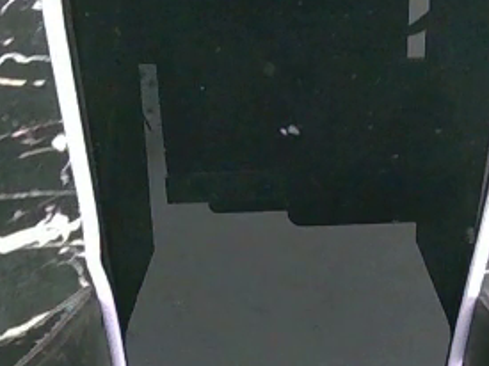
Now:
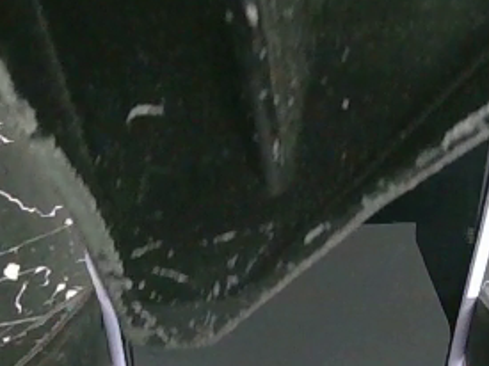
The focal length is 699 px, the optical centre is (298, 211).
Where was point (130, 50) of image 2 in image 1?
moved
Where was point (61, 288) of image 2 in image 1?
hidden
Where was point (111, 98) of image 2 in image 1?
moved
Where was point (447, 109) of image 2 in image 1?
moved
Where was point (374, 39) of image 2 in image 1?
moved
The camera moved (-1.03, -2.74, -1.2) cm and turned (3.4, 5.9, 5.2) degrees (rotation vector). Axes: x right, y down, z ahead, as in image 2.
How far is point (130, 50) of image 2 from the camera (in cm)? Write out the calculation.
In image 1: it moved, so can't triangulate
Depth ≈ 6.3 cm
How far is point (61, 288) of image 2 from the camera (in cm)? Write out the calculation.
In image 1: hidden, so can't triangulate
Depth ≈ 31.6 cm
